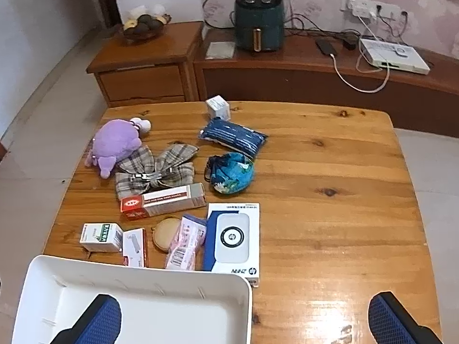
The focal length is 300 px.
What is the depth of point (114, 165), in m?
0.497
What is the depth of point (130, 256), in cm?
41.4
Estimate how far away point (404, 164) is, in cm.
50.7
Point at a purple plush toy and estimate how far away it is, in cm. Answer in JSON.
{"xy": [116, 140], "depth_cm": 48.5}
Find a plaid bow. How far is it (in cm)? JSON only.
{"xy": [141, 173], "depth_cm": 48.5}
